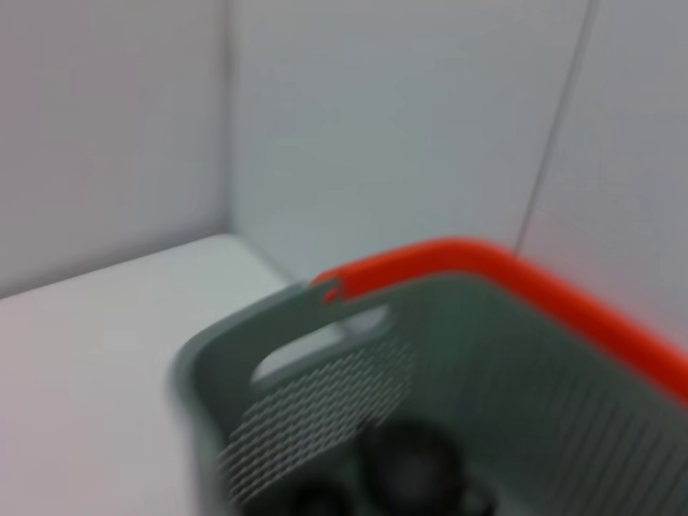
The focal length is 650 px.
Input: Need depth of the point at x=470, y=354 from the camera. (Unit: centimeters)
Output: 52.9
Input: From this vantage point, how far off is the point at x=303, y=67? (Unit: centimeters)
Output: 64.7
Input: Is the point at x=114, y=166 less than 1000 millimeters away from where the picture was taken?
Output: yep
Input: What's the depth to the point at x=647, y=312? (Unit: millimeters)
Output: 434
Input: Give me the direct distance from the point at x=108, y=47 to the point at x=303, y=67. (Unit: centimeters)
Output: 18.5
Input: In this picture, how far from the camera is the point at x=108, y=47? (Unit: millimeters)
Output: 622
